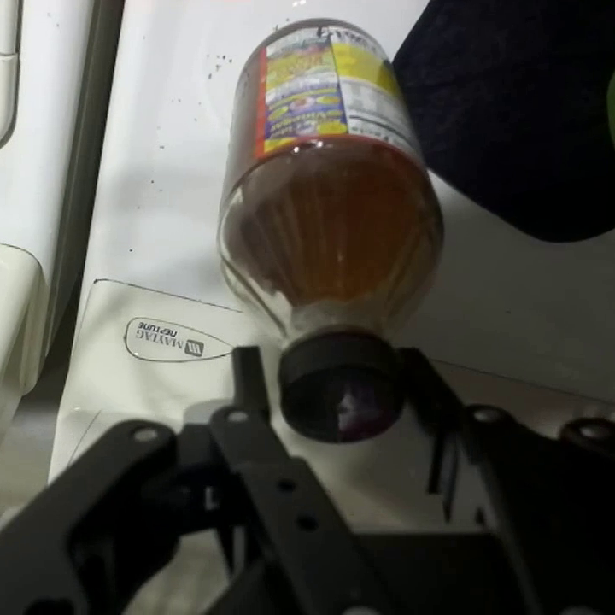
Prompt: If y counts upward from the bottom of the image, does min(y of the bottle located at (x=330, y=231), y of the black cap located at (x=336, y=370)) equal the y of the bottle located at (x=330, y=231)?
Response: no

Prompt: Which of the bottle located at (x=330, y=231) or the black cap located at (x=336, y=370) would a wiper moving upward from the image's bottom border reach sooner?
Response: the black cap

